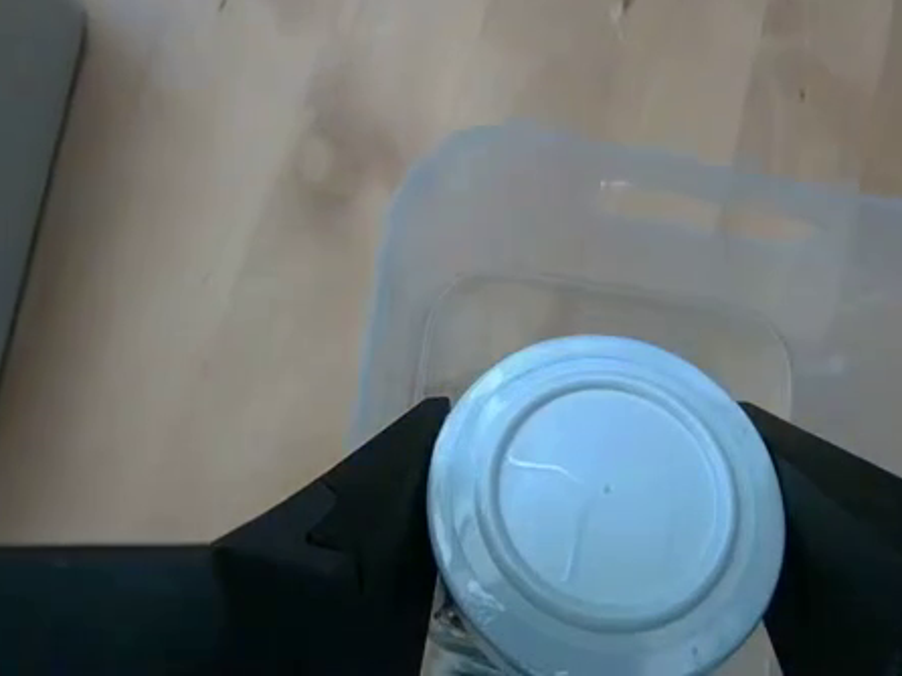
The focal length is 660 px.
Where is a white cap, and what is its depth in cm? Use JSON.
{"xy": [605, 500], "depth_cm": 7.6}
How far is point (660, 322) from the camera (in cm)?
21.4
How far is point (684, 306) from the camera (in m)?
0.22
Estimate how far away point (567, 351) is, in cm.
8.7
